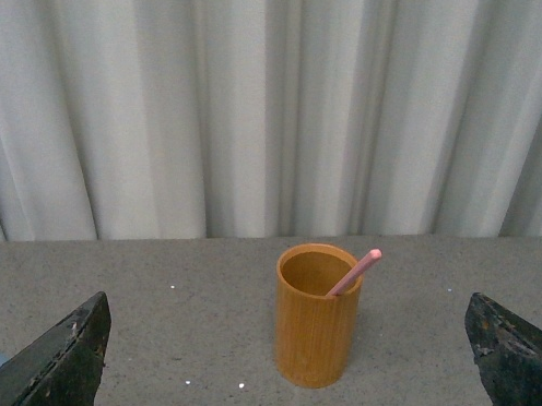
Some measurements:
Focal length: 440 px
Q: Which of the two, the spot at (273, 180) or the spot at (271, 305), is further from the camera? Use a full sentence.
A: Ranking the spot at (273, 180) and the spot at (271, 305) by depth, the farther comes out as the spot at (273, 180).
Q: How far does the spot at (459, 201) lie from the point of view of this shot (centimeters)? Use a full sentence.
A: The spot at (459, 201) is at a depth of 71.8 centimeters.
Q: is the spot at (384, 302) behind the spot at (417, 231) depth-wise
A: No
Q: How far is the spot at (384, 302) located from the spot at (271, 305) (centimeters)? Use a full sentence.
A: The actual distance between the spot at (384, 302) and the spot at (271, 305) is close to 14.5 centimeters.
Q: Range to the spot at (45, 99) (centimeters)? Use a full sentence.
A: The distance from the camera to the spot at (45, 99) is 53.6 centimeters.
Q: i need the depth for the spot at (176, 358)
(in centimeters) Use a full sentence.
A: Along the camera's viewing axis, the spot at (176, 358) is 47.3 centimeters out.
